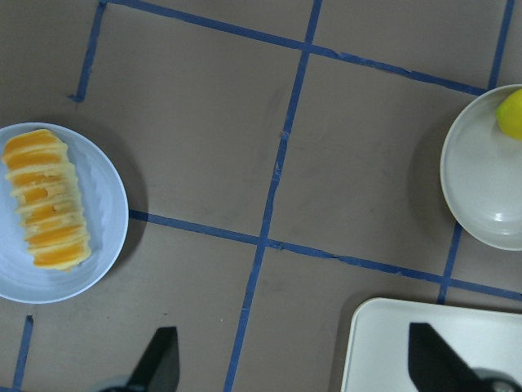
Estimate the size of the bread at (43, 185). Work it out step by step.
Real span ≈ 15.3 cm
Edges: (28, 133), (69, 269)
Apparent span = √((69 − 28)² + (269 − 133)²) = 142 px
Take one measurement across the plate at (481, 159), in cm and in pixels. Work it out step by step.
Real span ≈ 17.4 cm
Edges: (481, 95), (481, 241)
Apparent span = 241 − 95 = 146 px
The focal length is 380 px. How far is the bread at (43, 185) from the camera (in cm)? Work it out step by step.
Depth = focal length × real span ÷ apparent span = 380 × 15.3 ÷ 142 = 40.9 cm
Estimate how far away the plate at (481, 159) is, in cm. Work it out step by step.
Depth = focal length × real span ÷ apparent span = 380 × 17.4 ÷ 146 = 45.3 cm
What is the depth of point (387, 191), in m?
0.470
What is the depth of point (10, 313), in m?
0.446
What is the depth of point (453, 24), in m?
0.468
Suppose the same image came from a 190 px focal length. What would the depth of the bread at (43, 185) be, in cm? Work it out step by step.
Depth = focal length × real span ÷ apparent span = 190 × 15.3 ÷ 142 = 20.5 cm
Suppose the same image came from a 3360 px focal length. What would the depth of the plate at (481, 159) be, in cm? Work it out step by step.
Depth = focal length × real span ÷ apparent span = 3360 × 17.4 ÷ 146 = 400.4 cm
